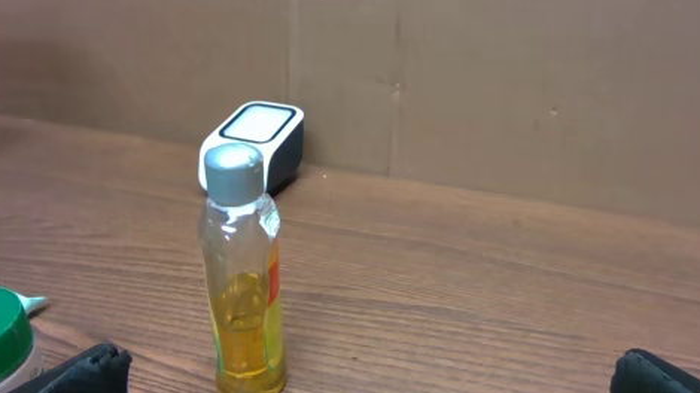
Given a 7 centimetres finger opening, is the silver cap @ (233, 160) too wide?

no

where is the bottle @ (240, 224) relative to the silver cap @ (233, 160) in camera left/right, up/down, forward/back terms? Round it.

right: 0 centimetres, then down: 3 centimetres, then forward: 1 centimetre

